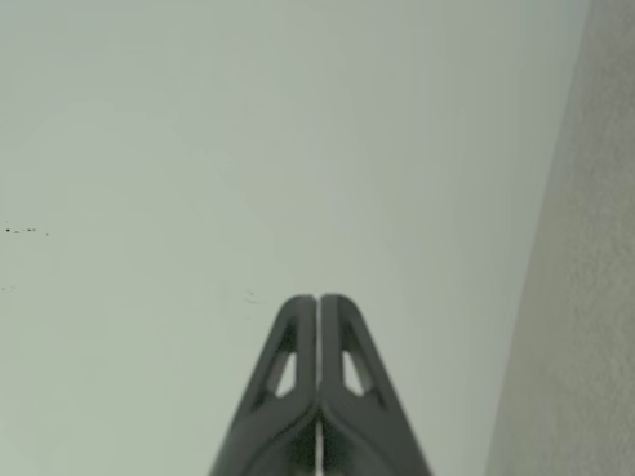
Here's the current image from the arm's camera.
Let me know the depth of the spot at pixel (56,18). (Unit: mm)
484 mm
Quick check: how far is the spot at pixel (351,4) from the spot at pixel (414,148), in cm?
12.5 cm
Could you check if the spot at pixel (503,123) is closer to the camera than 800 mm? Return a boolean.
true
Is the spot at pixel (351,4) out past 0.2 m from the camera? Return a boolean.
true
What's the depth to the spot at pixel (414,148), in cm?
53.2 cm
